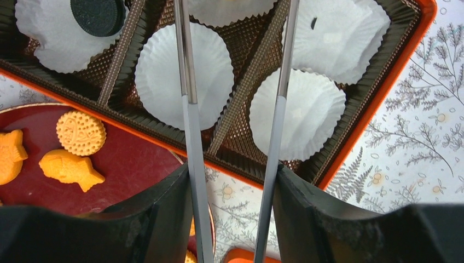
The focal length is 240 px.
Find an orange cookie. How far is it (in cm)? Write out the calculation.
Pixel: (67, 167)
Edge pixels: (66, 183), (78, 156)
Apparent size = √((78 − 66)² + (183 − 156)²) = 30 px
Real size ≈ 3.3 cm
Depth = focal length × real size / apparent size = 240 × 3.3 / 30 = 26.4 cm
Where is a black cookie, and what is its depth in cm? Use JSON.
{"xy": [99, 15], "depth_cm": 20.8}
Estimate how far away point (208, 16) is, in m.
0.21
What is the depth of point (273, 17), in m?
0.19
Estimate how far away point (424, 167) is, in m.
0.28
